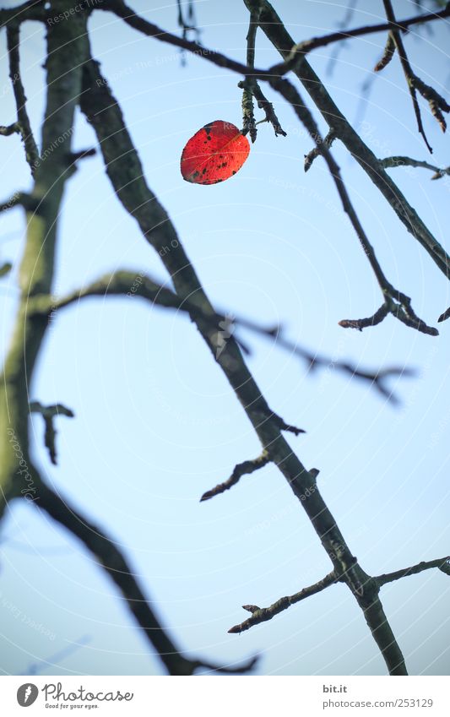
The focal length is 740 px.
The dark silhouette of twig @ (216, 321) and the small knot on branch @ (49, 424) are 12.5 cm apart.
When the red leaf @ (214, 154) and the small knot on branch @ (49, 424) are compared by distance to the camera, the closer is the small knot on branch.
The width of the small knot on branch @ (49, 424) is 2.7 cm.
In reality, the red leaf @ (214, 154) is 4.3 cm wide.
